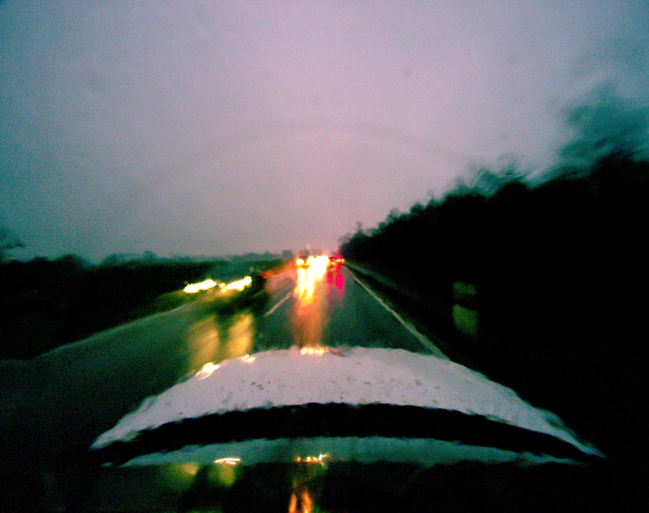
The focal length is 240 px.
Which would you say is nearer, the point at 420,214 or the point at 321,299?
the point at 321,299

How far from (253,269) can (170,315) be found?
3.98 m

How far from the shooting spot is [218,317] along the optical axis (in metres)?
8.68

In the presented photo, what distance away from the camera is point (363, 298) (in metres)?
8.71

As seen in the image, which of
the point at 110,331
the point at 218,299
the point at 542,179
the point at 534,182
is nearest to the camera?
the point at 110,331

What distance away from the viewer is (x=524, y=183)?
11956 millimetres

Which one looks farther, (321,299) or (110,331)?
(321,299)

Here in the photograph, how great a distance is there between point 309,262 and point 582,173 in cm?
3151

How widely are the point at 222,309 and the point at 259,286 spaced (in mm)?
1524

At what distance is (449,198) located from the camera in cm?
1522

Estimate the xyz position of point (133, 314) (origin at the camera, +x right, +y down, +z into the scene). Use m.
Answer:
(-6.13, 1.83, 7.60)

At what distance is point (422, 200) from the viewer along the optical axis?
2472 cm

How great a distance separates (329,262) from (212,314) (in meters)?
16.7

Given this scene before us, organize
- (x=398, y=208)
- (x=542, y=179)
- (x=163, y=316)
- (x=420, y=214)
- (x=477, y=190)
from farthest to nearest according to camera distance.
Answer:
1. (x=398, y=208)
2. (x=420, y=214)
3. (x=477, y=190)
4. (x=542, y=179)
5. (x=163, y=316)

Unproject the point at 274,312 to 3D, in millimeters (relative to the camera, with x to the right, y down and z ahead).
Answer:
(-1564, 1622, 6926)

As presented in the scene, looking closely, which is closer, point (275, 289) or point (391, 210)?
point (275, 289)

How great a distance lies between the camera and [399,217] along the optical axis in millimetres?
31637

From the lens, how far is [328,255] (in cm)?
2486

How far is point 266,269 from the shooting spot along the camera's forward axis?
10.5 m

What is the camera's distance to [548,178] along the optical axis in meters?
10.1

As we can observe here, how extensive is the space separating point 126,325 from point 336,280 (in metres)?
19.5

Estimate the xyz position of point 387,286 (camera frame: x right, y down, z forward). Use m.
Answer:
(2.87, 1.50, 11.91)

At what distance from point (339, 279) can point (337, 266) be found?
4.45 ft
